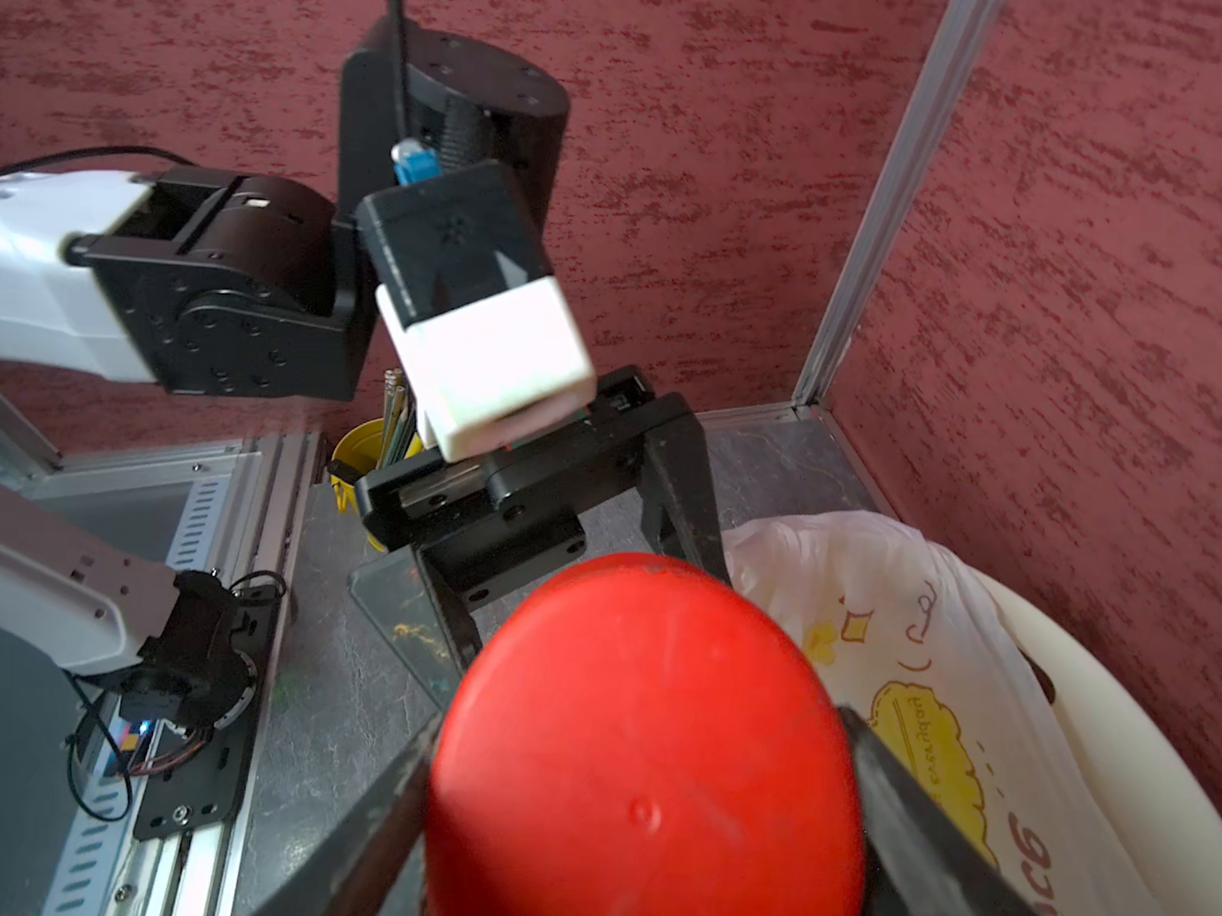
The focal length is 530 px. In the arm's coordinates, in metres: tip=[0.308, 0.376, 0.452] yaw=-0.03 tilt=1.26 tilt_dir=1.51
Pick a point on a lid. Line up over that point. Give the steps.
Lid: at (640, 760)
Where the gripper would land: (636, 747)
Offset right in the image ~ -0.002 m
Offset up in the image ~ -0.009 m
Image right, in the arm's axes = (cos(yaw), sin(yaw)) = (cos(-0.03), sin(-0.03)) = (1.000, -0.030)
Image up, in the arm's axes = (-sin(yaw), cos(yaw)) = (0.030, 1.000)
Move = offset right * image right + offset up * image up = -0.002 * (1.000, -0.030) + (-0.009) * (0.030, 1.000) = (-0.002, -0.009) m
New position = tip + move = (0.308, 0.376) + (-0.002, -0.009) = (0.306, 0.367) m
Length of the move = sqrt((-0.002)**2 + (-0.009)**2) = 0.009 m
Lined up already (within 0.02 m)? 0.009 < 0.02, so yes
